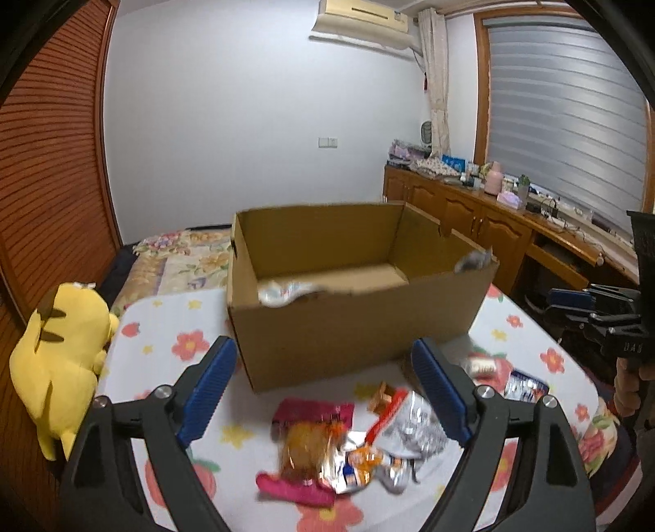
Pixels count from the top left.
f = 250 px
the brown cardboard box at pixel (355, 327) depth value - 22 cm
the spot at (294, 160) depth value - 195 cm
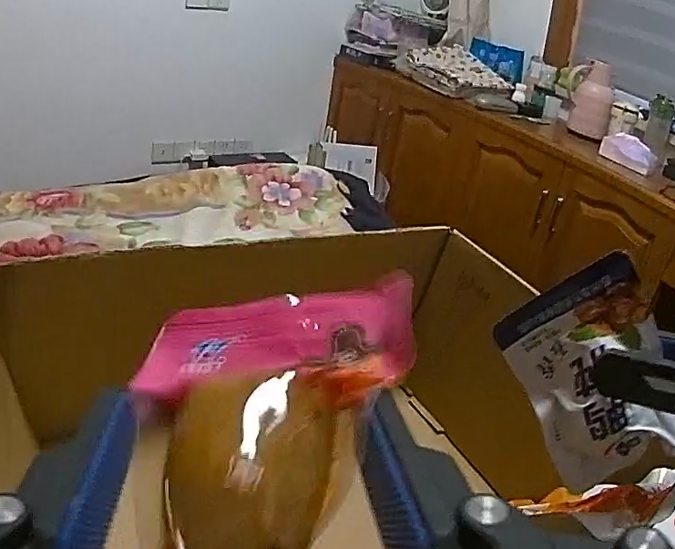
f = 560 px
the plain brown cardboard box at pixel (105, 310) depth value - 28 cm
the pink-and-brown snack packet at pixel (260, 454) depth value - 10 cm
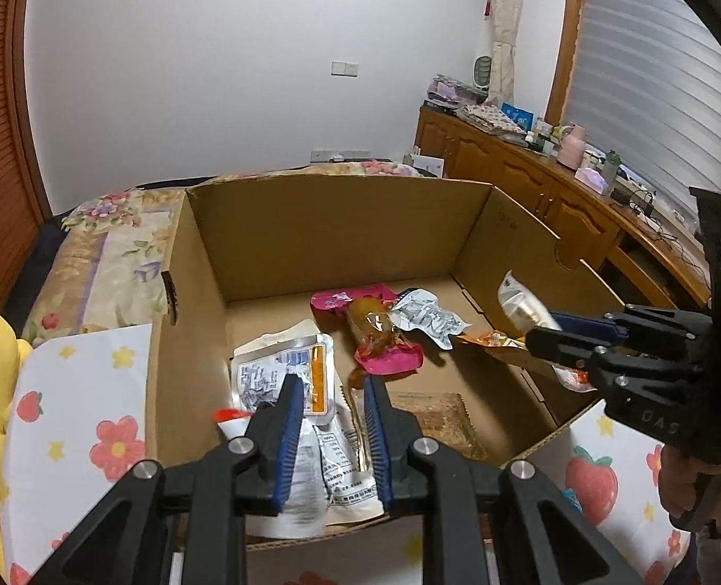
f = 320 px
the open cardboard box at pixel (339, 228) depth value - 28 cm
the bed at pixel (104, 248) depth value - 68 cm
